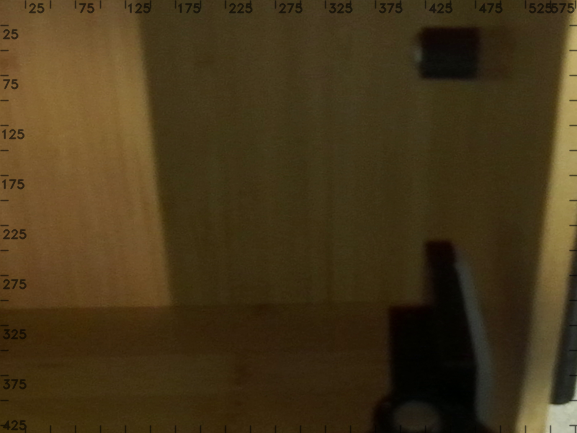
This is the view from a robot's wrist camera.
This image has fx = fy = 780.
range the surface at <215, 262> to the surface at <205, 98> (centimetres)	6
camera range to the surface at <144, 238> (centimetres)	28
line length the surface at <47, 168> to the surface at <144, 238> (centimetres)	4
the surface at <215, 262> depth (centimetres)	28
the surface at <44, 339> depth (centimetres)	27
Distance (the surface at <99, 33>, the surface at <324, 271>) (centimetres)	11
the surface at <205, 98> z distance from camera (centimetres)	25
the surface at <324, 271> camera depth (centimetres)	28
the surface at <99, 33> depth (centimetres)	25
